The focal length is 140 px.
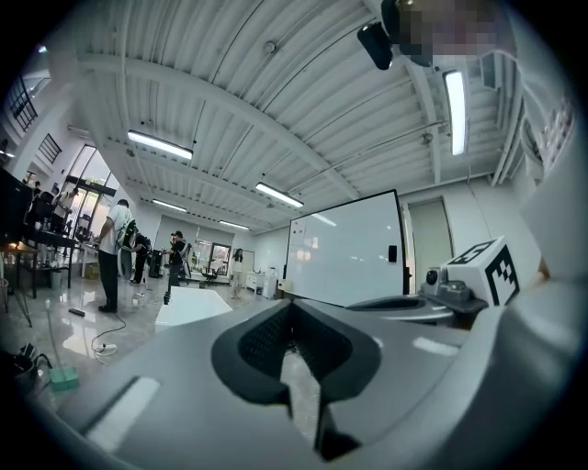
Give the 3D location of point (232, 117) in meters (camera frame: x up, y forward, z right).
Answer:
(1.365, 1.252, -0.687)

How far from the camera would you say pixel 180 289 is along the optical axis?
1.488 meters

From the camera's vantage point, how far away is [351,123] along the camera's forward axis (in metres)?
1.222

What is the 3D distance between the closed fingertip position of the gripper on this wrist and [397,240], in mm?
832

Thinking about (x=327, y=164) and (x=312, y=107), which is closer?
(x=312, y=107)

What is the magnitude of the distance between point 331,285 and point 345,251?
10.74 inches

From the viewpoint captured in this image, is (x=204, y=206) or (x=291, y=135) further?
(x=204, y=206)

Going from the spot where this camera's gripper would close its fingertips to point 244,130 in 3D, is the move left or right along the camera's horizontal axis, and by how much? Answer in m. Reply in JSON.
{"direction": "left", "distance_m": 0.599}

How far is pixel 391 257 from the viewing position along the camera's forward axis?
691 millimetres

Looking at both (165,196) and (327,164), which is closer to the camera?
(327,164)

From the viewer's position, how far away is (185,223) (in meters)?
3.891

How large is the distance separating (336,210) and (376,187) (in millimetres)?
1810

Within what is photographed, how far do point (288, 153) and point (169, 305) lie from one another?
2.210 metres

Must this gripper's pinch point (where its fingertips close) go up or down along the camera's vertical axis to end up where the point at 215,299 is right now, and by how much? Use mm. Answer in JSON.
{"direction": "down", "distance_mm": 716}

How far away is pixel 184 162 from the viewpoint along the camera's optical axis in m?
1.921

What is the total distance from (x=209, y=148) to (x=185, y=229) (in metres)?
3.335

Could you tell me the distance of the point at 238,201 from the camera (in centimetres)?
337.8

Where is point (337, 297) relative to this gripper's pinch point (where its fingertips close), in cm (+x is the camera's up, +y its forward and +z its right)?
(-37.9, 77.4, 30.4)

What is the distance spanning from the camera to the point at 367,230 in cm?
84.5

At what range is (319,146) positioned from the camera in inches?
63.56

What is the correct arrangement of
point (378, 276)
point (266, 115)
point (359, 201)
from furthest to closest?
point (266, 115)
point (359, 201)
point (378, 276)

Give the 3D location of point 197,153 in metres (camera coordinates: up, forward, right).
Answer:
(1.307, 1.780, -1.504)

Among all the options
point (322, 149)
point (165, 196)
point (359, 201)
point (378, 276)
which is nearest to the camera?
point (378, 276)

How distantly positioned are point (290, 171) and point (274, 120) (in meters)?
0.923

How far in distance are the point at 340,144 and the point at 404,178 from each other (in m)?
1.322

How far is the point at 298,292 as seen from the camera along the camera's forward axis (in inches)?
45.65

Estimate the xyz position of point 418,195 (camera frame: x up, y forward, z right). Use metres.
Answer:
(0.677, 1.852, 2.165)
